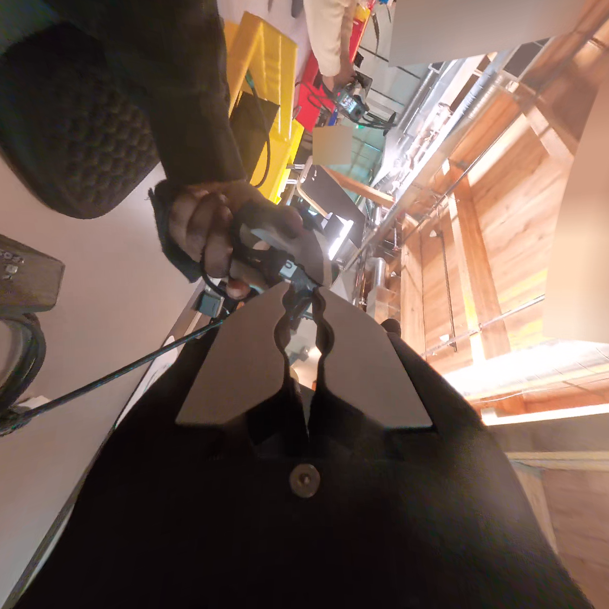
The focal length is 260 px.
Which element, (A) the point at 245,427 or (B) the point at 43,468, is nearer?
(A) the point at 245,427

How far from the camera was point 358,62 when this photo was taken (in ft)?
13.20

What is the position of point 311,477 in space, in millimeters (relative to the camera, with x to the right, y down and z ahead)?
(2, 35, 52)

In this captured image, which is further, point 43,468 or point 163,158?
point 43,468

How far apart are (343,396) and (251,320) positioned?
4.7 centimetres

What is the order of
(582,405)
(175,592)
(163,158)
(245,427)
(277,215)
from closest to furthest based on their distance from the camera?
1. (175,592)
2. (245,427)
3. (277,215)
4. (163,158)
5. (582,405)

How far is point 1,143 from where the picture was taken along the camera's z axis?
16.5cm

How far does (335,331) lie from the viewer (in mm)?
95

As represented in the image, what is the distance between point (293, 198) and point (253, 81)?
0.87 m

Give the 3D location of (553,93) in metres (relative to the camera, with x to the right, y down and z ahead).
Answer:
(3.273, -2.765, 3.352)

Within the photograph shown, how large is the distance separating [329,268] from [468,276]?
358.5 cm

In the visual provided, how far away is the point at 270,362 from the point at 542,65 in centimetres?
587.3

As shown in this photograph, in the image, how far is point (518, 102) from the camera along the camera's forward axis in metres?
3.37

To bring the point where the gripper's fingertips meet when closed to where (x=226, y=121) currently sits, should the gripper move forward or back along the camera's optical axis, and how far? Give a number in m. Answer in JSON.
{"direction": "forward", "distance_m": 0.081}

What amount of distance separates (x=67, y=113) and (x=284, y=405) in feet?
0.82

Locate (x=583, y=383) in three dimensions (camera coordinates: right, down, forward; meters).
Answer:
(2.190, 0.621, 2.005)

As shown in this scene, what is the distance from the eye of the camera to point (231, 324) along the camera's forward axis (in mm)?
98

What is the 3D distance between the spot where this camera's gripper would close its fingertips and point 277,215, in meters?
0.06

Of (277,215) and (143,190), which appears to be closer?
(277,215)

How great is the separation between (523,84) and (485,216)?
68.48 inches

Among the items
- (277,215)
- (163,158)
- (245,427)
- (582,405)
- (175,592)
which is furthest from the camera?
(582,405)

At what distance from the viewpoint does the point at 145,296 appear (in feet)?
1.42

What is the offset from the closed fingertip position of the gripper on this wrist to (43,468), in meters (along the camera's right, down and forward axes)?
(-0.346, 0.226, 0.195)

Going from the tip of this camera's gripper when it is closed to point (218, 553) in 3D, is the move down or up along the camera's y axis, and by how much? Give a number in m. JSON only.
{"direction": "down", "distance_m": 0.048}

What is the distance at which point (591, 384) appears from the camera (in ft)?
6.45

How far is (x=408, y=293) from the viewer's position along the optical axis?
14.747ft

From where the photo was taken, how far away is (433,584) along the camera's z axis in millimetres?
38
